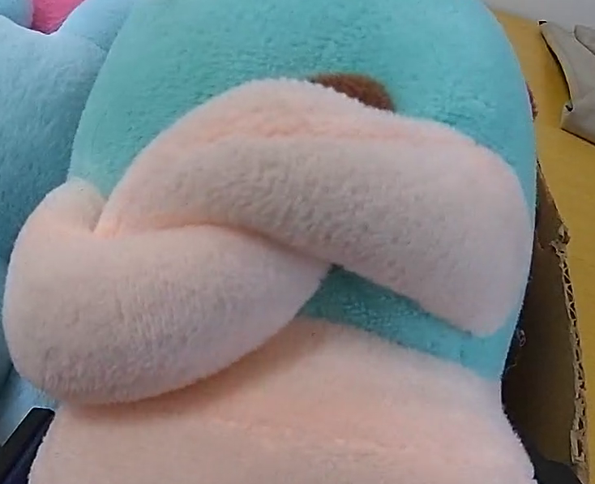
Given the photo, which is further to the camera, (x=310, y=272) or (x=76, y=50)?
(x=76, y=50)

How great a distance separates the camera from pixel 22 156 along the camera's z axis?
0.12 m

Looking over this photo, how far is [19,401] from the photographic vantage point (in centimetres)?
10.9

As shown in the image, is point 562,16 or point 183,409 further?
point 562,16

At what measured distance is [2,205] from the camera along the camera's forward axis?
4.59 inches

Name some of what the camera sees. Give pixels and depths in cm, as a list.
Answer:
- pig plush [273,295]: 6.4 cm

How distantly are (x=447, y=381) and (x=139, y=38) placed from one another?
77mm

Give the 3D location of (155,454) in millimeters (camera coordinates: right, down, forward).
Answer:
(-19, 28, 60)

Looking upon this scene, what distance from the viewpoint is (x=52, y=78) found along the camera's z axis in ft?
0.41

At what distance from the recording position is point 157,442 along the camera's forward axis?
61 mm

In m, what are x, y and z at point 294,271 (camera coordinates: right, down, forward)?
(0.000, 0.004, 0.065)

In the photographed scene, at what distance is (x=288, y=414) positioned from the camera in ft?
0.20

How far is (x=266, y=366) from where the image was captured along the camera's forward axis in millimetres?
65

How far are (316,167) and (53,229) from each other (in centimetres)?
4.2

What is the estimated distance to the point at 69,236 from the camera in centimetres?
6.9

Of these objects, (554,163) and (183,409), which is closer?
(183,409)

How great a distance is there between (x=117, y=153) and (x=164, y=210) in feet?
0.07

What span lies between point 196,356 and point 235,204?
0.065 feet
